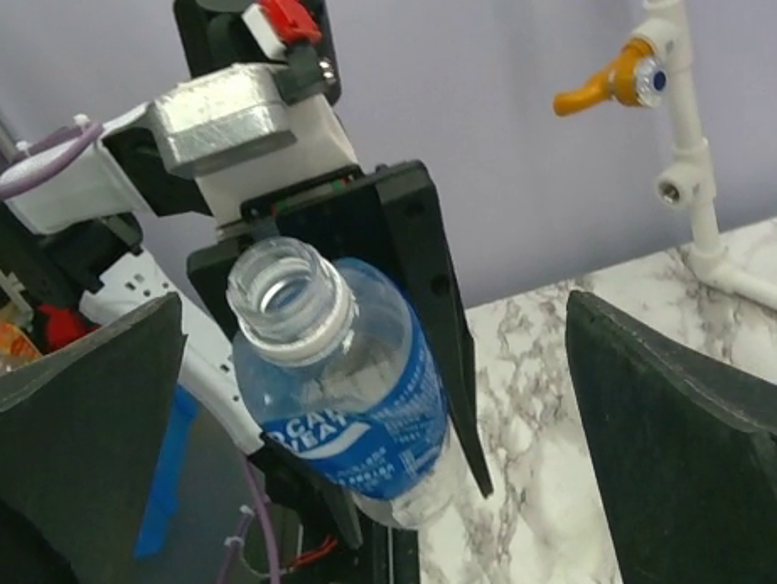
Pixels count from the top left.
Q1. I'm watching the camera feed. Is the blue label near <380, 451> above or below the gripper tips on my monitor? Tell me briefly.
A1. In the shot, the blue label near <380, 451> is below the gripper tips.

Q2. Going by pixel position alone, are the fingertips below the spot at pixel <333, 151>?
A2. Yes.

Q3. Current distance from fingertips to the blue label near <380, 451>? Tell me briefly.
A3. It's 8.6 cm.

